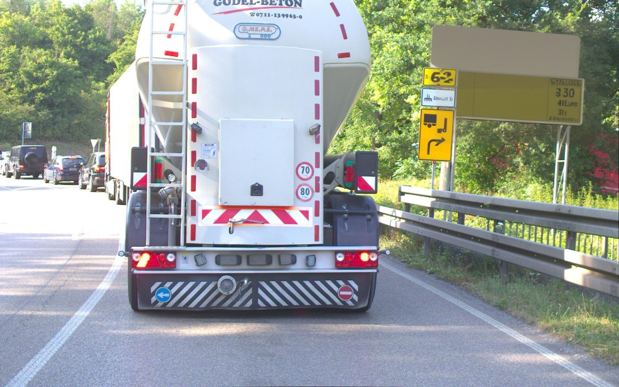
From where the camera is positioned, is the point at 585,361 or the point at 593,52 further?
the point at 593,52

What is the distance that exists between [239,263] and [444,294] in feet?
11.3

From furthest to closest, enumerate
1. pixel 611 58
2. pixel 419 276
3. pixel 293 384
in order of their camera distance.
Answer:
pixel 611 58, pixel 419 276, pixel 293 384

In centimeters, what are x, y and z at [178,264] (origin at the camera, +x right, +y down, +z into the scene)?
(-125, 72, 1068)

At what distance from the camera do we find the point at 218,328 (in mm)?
10327

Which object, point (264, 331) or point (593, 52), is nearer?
point (264, 331)

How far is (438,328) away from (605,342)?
1752 millimetres

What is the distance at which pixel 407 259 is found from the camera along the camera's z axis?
701 inches

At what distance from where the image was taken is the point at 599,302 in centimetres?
1187

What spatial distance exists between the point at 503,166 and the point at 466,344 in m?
26.8

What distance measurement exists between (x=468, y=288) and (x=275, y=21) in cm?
460

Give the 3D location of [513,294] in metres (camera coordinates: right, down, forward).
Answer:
(2.34, 1.19, 12.51)

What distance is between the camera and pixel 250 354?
8.94 m

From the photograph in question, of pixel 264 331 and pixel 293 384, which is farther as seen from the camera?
pixel 264 331

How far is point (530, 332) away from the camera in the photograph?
10.3 m

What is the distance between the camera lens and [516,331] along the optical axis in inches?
414

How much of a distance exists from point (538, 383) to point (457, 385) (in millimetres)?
616

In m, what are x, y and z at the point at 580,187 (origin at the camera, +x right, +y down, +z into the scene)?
(6.91, -0.05, 27.94)

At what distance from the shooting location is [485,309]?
39.2 ft

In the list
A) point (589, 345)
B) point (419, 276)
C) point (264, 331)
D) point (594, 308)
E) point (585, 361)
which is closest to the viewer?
point (585, 361)

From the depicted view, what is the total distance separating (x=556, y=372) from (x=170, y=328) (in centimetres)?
380

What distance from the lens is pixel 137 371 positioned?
320 inches

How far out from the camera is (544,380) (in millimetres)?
8031
